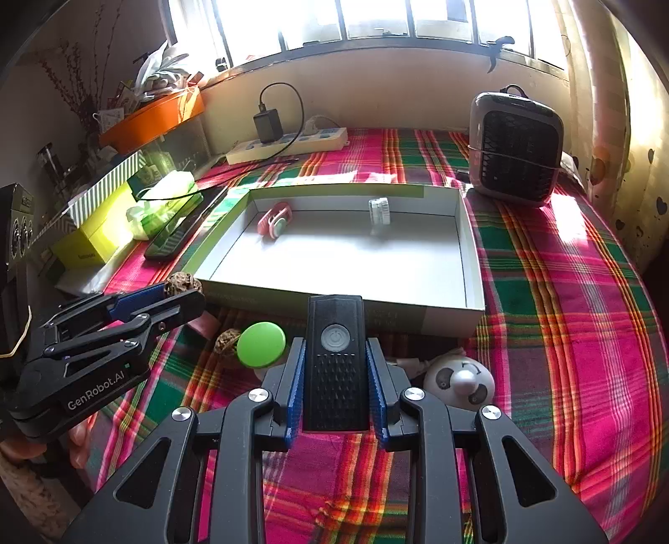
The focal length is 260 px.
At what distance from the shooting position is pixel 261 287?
0.570 ft

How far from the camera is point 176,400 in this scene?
0.526 feet

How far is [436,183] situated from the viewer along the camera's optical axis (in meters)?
0.298

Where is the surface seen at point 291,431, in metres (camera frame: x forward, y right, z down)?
(0.071, -0.013, 0.048)

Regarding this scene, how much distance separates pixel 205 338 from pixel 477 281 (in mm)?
215

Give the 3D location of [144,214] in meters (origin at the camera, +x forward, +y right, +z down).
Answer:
(0.313, -0.294, -0.103)

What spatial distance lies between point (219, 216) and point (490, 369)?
357 mm

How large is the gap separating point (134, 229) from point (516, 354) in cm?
50.0

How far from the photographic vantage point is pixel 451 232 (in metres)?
0.229

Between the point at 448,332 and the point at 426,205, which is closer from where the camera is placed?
the point at 448,332

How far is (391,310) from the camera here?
0.152 m

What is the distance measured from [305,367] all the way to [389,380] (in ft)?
0.123

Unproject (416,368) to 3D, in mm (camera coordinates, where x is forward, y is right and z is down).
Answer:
(144, 51, 53)

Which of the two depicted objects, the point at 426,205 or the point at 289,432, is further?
the point at 426,205

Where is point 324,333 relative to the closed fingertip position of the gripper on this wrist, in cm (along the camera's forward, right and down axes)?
(-1.6, -0.5, -1.3)

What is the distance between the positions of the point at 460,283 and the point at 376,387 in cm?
14.1

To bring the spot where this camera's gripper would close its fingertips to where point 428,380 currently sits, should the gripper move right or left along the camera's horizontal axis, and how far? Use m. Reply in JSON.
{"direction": "right", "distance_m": 0.056}

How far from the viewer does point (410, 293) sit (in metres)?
0.192

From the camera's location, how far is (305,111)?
0.485 meters

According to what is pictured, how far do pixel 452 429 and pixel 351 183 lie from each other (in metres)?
0.238

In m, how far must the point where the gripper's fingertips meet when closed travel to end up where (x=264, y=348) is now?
0.048

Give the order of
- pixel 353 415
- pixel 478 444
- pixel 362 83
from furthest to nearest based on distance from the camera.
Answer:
pixel 362 83 > pixel 353 415 > pixel 478 444

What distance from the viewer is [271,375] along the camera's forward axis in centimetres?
9.2

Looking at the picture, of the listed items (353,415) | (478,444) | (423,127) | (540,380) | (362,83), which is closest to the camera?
(478,444)

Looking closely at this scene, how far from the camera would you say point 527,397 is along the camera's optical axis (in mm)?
121

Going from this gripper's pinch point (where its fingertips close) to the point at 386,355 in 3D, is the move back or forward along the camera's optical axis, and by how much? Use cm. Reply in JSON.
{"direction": "forward", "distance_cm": 3.5}

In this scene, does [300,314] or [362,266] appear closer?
[300,314]
